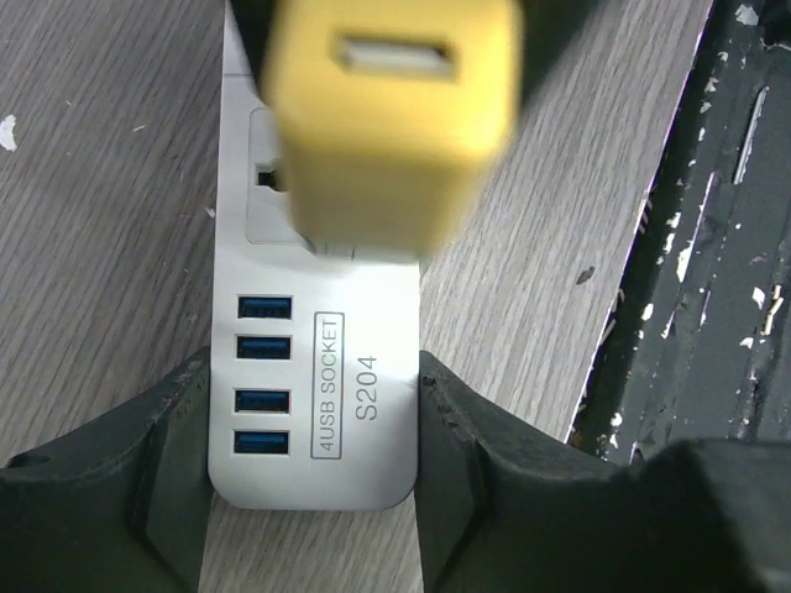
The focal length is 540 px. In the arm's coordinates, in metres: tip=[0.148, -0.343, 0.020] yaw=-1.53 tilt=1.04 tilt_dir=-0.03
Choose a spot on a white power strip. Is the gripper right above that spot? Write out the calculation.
White power strip: pixel (314, 324)
Where the gripper would land: (310, 363)
Error right in the picture ≈ -0.002 m
Error up in the picture ≈ 0.008 m
Picture right, in the arm's axes = (cos(yaw), sin(yaw)) = (cos(-1.53), sin(-1.53)) = (0.041, -0.999)
Picture up, in the arm's axes = (-sin(yaw), cos(yaw)) = (0.999, 0.041)
Move = error right × picture right + error up × picture up = -0.002 × (0.041, -0.999) + 0.008 × (0.999, 0.041) = (0.008, 0.002) m
Target = tip + move = (0.148, -0.343) + (0.008, 0.002) = (0.156, -0.341) m
Distance to move = √(0.008² + 0.002²) = 0.008 m
Lined up (within 0.02 m)? 0.008 < 0.02, so yes
